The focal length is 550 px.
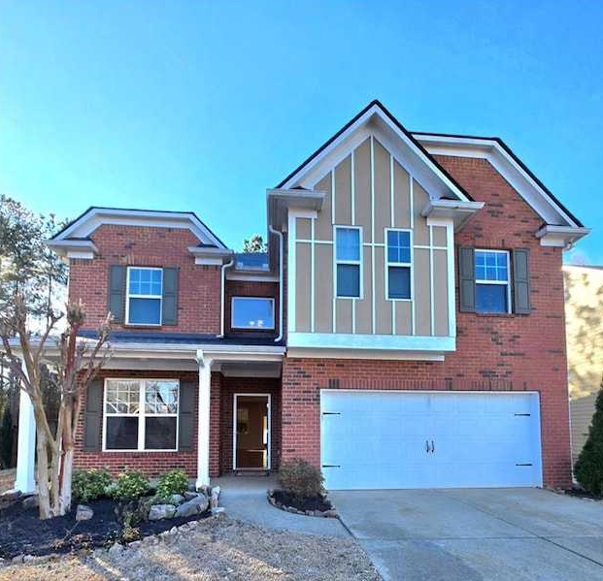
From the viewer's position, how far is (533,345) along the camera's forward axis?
39.2 ft

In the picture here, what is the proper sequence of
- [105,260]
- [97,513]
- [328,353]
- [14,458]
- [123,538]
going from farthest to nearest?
[14,458] > [105,260] > [328,353] > [97,513] > [123,538]

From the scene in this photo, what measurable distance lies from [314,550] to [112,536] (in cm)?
242

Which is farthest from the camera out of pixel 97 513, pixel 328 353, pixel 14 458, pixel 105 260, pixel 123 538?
pixel 14 458

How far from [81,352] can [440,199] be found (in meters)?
7.45

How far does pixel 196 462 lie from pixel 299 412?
3.16m

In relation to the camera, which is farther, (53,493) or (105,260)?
(105,260)

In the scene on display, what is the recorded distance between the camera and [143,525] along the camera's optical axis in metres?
7.19

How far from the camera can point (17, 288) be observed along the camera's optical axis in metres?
22.1

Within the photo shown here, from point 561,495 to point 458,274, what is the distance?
4804 mm

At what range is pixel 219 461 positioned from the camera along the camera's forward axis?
12.9 metres

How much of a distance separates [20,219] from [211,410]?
48.6 ft

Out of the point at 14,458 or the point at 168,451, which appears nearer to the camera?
the point at 168,451

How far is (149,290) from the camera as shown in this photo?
43.6ft

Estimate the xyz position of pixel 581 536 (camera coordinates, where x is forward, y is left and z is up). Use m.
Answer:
(7.44, -3.79, -3.34)

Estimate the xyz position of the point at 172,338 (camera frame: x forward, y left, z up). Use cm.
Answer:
(1185, 277, -104)

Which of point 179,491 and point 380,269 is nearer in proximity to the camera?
point 179,491

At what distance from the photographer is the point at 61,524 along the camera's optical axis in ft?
23.5

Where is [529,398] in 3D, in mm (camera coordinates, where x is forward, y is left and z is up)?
(11864, -4928, -2328)

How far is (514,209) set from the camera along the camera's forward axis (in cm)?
1254

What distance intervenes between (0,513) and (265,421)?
7.44 metres

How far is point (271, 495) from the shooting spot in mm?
9536

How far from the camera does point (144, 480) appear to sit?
9.00m
